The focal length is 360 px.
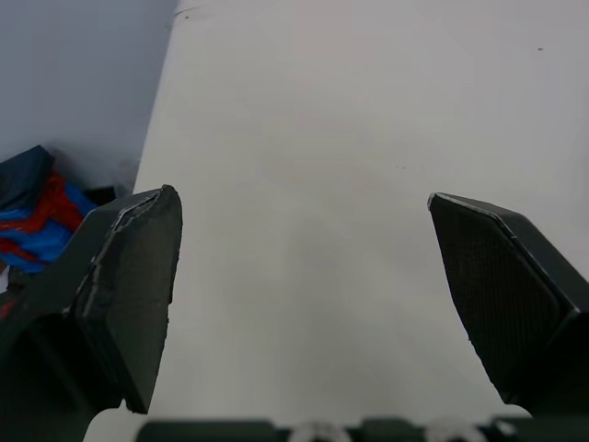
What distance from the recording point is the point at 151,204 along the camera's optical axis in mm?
79

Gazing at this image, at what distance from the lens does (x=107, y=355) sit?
5.8cm

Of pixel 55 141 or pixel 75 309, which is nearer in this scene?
pixel 75 309

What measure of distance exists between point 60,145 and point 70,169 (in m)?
0.070

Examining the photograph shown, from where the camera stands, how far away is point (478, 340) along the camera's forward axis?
7.7 cm

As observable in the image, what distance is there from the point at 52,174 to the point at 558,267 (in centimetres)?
102.0

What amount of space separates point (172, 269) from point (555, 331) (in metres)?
0.079

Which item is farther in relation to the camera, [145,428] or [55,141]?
[55,141]

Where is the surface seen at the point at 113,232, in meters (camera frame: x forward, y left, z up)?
(0.065, 0.033, -0.002)

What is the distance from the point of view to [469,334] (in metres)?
0.080

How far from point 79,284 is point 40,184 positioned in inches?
37.70

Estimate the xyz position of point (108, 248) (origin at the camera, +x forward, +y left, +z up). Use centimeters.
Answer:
(6.1, 3.2, -0.5)

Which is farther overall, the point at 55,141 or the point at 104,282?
the point at 55,141

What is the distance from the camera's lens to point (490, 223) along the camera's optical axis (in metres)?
0.072

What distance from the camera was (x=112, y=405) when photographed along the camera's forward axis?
6.5 centimetres

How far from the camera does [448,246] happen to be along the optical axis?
9.0cm

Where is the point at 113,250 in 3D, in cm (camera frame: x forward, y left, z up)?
(6.1, 3.1, -0.5)

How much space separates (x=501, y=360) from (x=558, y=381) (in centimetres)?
1.1

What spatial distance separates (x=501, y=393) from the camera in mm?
70

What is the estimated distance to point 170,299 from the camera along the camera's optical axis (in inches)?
3.40
